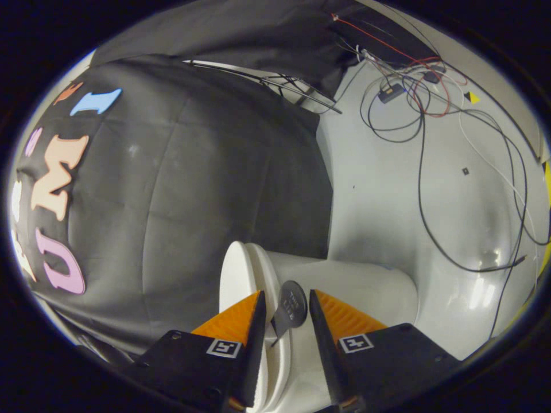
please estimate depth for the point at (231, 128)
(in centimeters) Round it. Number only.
56
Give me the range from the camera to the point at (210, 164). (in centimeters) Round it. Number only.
54
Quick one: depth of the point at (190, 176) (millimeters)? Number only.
523
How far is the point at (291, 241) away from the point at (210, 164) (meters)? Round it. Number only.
0.40
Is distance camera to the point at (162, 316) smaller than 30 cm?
no
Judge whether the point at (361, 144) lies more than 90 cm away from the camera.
no
